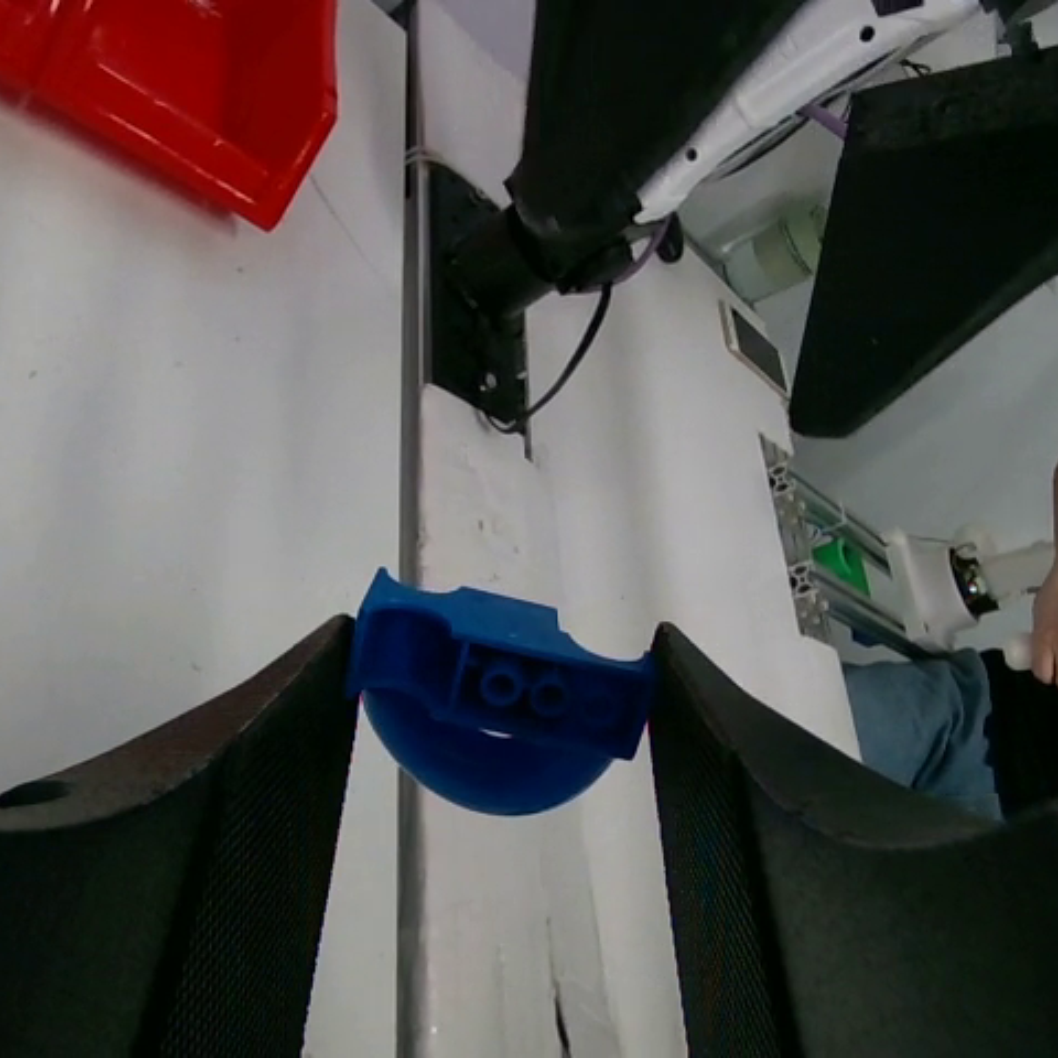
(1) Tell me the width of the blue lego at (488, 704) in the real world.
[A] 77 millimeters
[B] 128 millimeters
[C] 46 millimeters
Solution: [C]
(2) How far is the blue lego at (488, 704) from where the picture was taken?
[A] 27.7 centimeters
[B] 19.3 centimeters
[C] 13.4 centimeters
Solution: [C]
